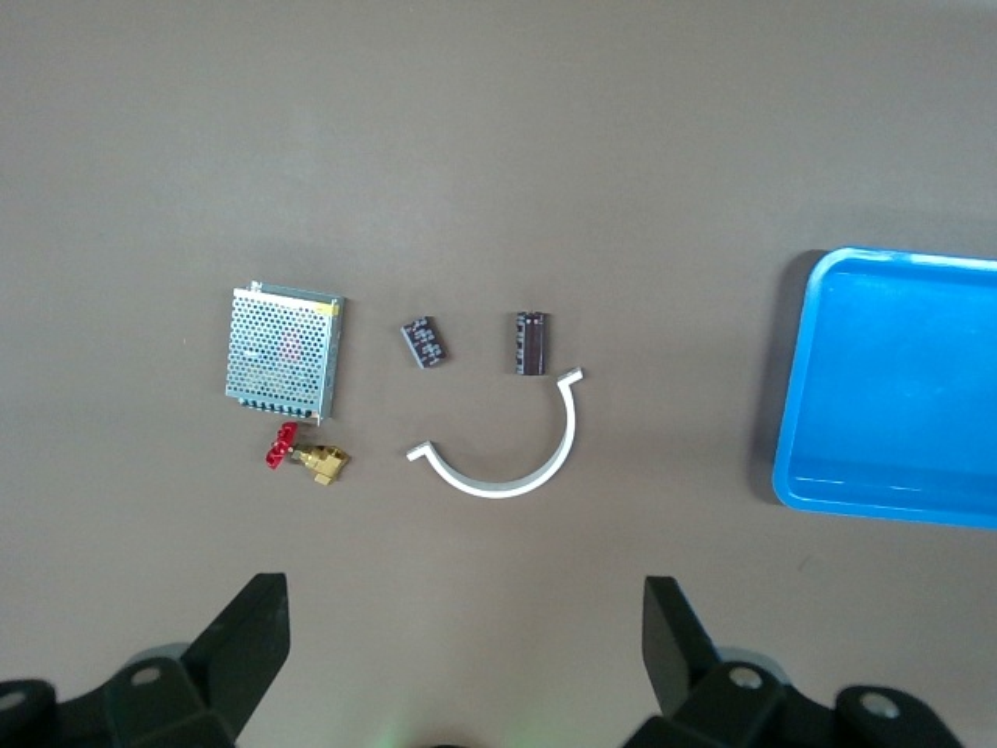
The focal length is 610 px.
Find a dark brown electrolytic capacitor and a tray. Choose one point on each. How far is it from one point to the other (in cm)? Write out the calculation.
Dark brown electrolytic capacitor: at (531, 323), depth ≈ 59.7 cm
Tray: at (888, 435), depth ≈ 62.1 cm
Gap across the image ≈ 38.8 cm
Depth gap = 62.1 − 59.7 = 2.4 cm
Total distance = √(gap across the image² + depth gap²) = √(38.8² + 2.4²) = 38.9 cm
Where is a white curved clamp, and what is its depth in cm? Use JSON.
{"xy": [531, 482], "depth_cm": 62.4}
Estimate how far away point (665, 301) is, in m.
0.608
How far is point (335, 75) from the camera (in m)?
0.580
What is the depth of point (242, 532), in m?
0.673
